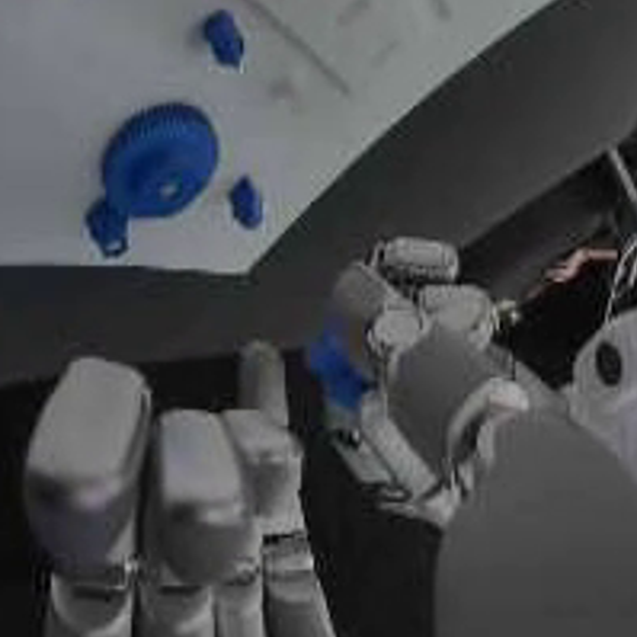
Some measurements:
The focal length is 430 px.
Please tell me the depth of the toothed blue wheel at (158, 161) as seen from the camera.
Options: 38 cm | 72 cm | 20 cm
Answer: 20 cm
Estimate how far from the lens point (379, 94) is.
Options: 27 cm | 15 cm | 8 cm
Answer: 27 cm
Which lies at a shorter distance from the camera: point (142, 340) or point (606, 14)?
Options: point (142, 340) | point (606, 14)
Answer: point (606, 14)
How far back from the lens is point (129, 321)?
Options: 21 cm | 102 cm | 60 cm | 36 cm
Answer: 36 cm
please estimate depth for point (491, 196)
Options: 56 cm | 21 cm | 35 cm | 92 cm
Answer: 56 cm
I'm checking: point (488, 107) further than 20 cm from the camera?
Options: Yes | No
Answer: Yes
